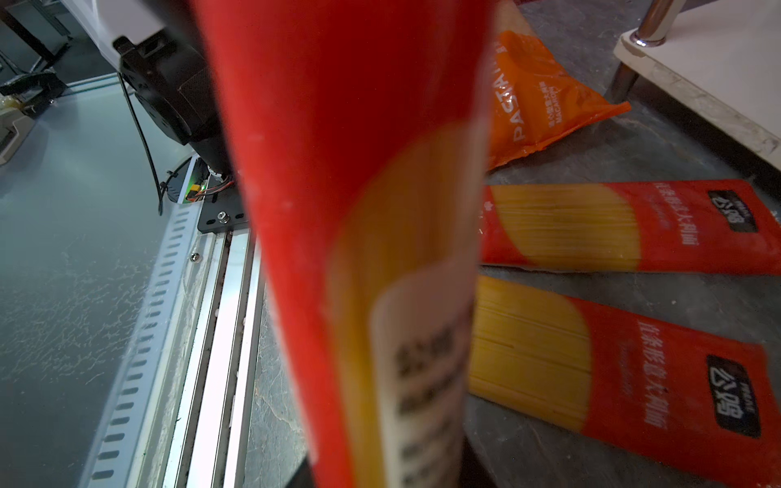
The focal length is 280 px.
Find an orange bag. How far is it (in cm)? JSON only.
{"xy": [543, 104], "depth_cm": 28.9}
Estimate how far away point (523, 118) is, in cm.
29.0
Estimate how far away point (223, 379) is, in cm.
24.4
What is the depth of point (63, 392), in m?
0.255
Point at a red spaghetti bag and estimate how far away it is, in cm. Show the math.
Location: (649, 226)
Opposite edges: (630, 182), (630, 271)
Size in pixels = 271 - 182 = 89 px
Actual size ≈ 7.8 cm
Distance = focal length · actual size / size in pixels = 280 · 7.8 / 89 = 24.5 cm
